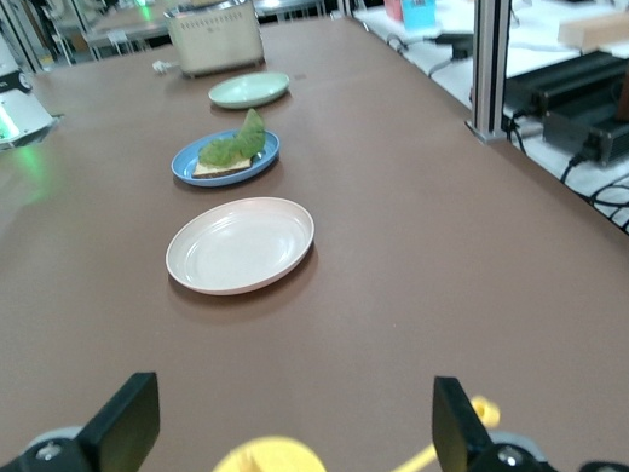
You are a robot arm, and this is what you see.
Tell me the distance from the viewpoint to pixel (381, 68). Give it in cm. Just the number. 117.6
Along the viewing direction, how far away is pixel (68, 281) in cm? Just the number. 65.0
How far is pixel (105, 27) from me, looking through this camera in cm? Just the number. 239.0
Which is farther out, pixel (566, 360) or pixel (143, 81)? pixel (143, 81)
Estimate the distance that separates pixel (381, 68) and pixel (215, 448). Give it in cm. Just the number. 101.1
